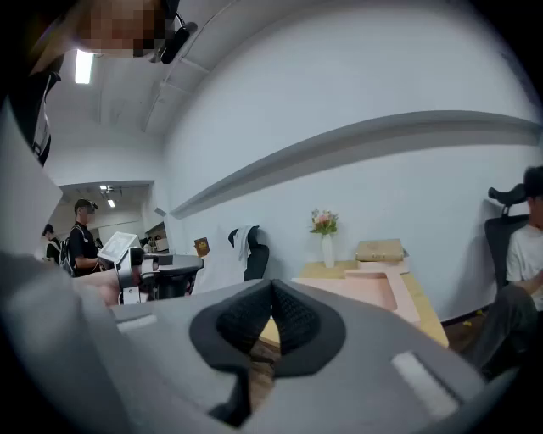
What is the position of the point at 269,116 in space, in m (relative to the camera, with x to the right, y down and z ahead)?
(0.000, -0.712, 0.779)

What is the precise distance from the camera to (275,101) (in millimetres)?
741

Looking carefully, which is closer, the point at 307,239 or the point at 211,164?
the point at 307,239

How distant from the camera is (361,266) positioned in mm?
537

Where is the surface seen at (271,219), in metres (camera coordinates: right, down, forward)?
(0.014, 0.034, 1.050)

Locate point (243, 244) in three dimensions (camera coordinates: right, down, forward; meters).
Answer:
(-0.207, 0.234, 1.014)

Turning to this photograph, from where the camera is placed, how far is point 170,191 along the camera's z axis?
1963 millimetres

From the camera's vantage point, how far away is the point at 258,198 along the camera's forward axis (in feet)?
3.615

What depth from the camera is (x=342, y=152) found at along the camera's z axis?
710 millimetres

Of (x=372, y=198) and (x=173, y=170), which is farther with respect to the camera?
(x=173, y=170)

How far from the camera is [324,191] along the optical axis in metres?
0.803

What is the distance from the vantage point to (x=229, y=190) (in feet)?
4.267

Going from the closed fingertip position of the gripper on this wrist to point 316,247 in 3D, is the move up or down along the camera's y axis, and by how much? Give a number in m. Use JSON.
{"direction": "down", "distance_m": 0.177}

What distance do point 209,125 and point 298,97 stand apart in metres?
1.033

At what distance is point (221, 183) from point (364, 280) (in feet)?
4.431

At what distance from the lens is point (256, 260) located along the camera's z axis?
0.908 meters

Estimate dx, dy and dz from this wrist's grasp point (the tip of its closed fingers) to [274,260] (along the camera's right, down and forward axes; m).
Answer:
(0.051, 0.337, 0.967)

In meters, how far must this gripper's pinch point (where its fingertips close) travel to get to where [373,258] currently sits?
0.660

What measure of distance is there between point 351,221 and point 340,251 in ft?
0.699

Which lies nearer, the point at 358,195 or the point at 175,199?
the point at 358,195

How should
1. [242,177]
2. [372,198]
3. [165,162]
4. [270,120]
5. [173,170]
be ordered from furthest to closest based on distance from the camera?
[165,162] → [173,170] → [242,177] → [270,120] → [372,198]

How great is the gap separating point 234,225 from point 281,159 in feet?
2.611

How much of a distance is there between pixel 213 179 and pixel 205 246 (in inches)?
37.37

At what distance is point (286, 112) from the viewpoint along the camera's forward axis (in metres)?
0.709

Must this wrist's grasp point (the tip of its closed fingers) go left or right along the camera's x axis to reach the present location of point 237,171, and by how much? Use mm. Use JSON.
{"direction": "left", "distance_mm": 251}

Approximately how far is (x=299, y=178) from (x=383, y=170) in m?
0.551

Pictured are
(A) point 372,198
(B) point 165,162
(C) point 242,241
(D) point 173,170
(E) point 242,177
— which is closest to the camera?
(A) point 372,198
